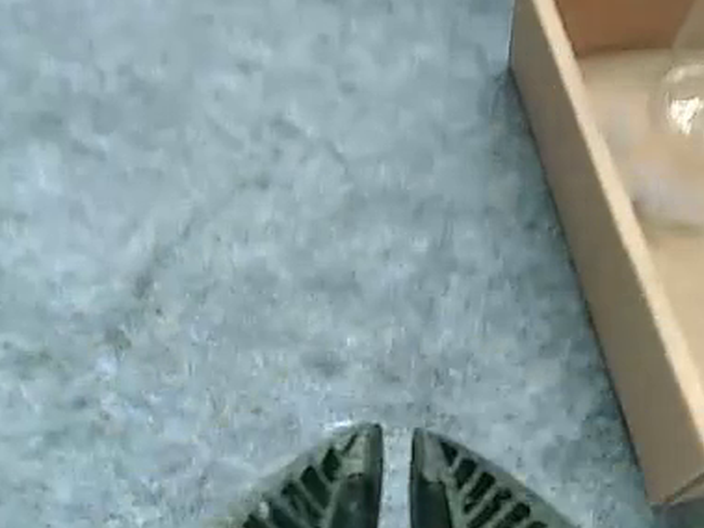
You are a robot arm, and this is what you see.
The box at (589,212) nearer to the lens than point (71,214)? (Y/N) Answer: Y
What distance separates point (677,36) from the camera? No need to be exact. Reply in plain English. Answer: From the lens, point (677,36) is about 27 centimeters away.
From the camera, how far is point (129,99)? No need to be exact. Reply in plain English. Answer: The depth of point (129,99) is 27 centimeters.
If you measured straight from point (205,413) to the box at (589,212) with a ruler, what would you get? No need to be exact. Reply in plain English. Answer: The estimated distance from the box at (589,212) to point (205,413) is 11 centimeters.
